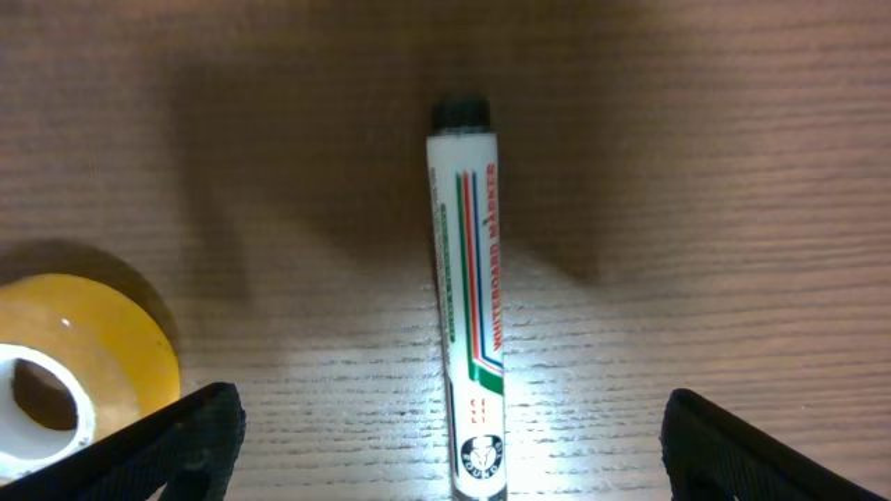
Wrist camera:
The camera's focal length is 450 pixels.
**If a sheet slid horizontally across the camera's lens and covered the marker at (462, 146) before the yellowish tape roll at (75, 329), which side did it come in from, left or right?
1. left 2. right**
2.

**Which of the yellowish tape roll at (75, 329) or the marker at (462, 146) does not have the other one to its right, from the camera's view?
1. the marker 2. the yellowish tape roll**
1.

